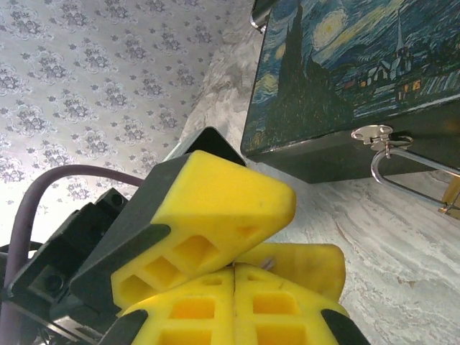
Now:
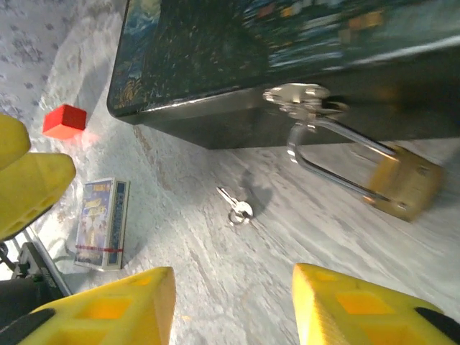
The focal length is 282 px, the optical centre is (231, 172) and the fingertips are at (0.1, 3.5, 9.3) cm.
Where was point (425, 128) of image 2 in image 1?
out of view
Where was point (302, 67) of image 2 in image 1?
[373, 116]
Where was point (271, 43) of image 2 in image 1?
[354, 103]
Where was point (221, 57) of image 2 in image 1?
[321, 113]
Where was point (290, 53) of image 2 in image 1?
[366, 108]
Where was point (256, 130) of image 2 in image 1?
[347, 163]
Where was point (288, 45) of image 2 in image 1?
[364, 103]
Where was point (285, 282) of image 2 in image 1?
[379, 288]
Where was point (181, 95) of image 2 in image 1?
[294, 138]
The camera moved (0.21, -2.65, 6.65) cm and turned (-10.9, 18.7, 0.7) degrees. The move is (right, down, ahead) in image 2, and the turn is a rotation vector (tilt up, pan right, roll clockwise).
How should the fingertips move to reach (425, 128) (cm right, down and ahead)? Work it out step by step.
Same point in image 1: out of view, so can't triangulate
Estimated depth ≈ 12.5 cm
Right of the camera ≈ 8.8 cm
Down from the camera ≈ -2.0 cm
Offset = (right, down, depth) − fingertips = (8.8, -2.0, 12.5) − (0.1, 3.5, 9.3) = (8.7, -5.5, 3.2) cm
Between the fingers? no
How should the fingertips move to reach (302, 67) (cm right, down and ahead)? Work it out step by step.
Same point in image 1: (373, 116)
Lens distortion: small, but the parallax is too slight for a reliable depth
Estimated depth ≈ 9.2 cm
Right of the camera = (x − centre x) × depth ÷ focal length = (302 − 231) × 9.2 ÷ 282 = 2.3 cm
Down from the camera = (y − centre y) × depth ÷ focal length = (67 − 172) × 9.2 ÷ 282 = -3.4 cm
Offset = (right, down, depth) − fingertips = (2.3, -3.4, 9.2) − (0.1, 3.5, 9.3) = (2.2, -6.9, -0.1) cm
Between the fingers? no
